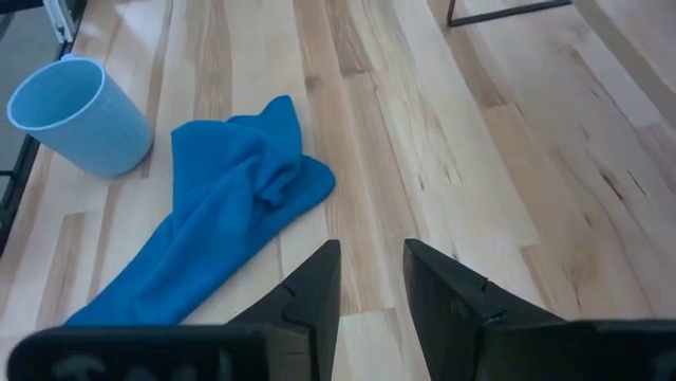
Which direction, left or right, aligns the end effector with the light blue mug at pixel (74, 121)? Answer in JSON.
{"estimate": "left"}
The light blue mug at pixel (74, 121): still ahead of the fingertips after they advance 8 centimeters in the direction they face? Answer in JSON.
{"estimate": true}
